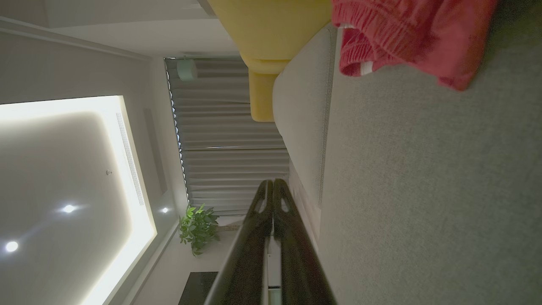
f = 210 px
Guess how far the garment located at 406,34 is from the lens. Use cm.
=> The depth is 11.4 cm.
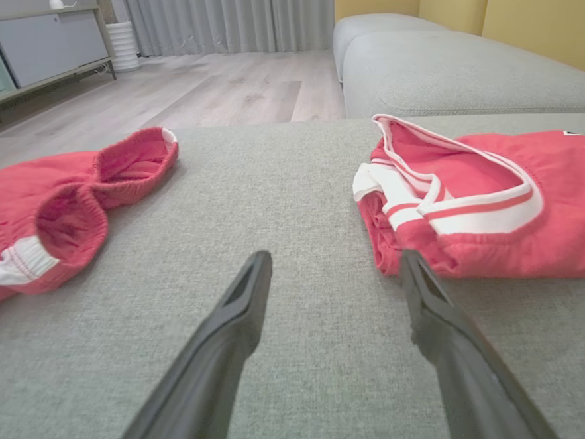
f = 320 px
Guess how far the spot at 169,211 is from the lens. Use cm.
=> The depth is 25.5 cm.
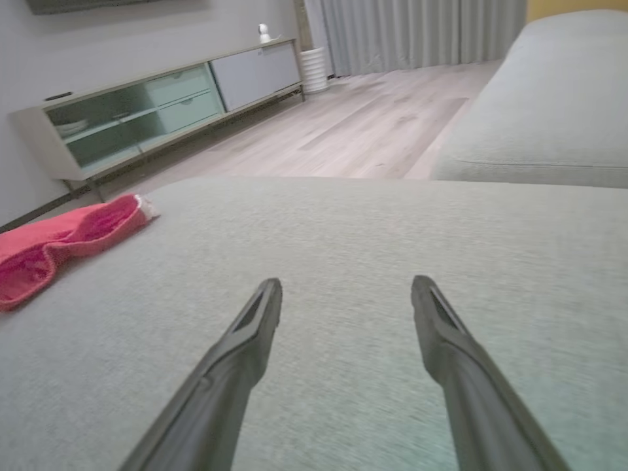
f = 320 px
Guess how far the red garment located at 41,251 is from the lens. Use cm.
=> The depth is 34.2 cm.
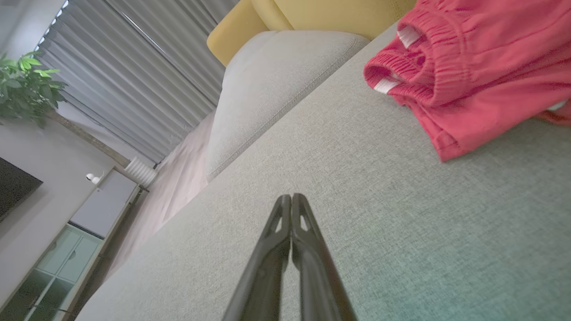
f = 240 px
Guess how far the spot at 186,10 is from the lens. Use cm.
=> The depth is 307.1 cm.
